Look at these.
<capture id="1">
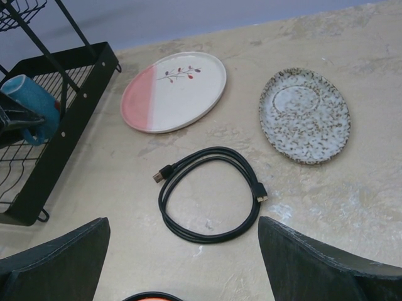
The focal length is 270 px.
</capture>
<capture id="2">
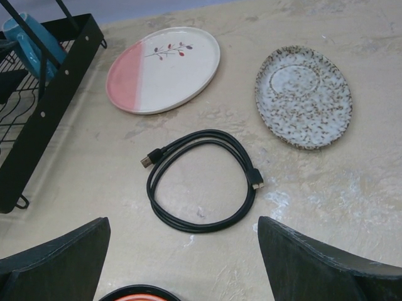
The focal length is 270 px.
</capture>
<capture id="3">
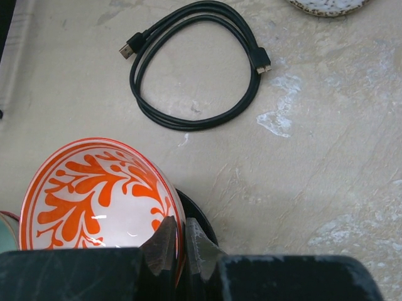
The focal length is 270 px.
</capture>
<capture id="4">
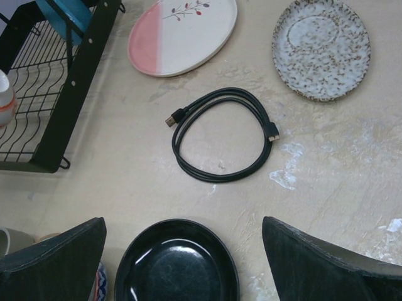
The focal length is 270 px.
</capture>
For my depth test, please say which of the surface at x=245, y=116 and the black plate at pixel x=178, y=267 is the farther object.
the surface at x=245, y=116
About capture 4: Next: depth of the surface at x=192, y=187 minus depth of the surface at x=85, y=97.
-153 millimetres
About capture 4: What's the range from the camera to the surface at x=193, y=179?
364 millimetres
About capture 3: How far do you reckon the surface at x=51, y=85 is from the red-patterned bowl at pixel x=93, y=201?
215 millimetres
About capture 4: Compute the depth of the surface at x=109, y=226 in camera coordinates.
377 millimetres
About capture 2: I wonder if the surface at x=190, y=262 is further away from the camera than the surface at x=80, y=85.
no
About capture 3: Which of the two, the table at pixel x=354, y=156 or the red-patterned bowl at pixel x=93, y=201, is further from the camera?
the table
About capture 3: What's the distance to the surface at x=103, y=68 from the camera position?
316 millimetres
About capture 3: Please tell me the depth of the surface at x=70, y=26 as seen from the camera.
345 millimetres
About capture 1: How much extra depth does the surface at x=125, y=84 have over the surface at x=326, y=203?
271 millimetres
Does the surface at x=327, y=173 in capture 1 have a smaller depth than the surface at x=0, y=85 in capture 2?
yes
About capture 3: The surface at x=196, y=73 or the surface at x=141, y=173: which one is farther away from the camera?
the surface at x=196, y=73
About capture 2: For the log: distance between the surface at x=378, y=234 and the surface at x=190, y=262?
188 millimetres
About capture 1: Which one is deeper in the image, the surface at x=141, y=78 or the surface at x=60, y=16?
the surface at x=60, y=16
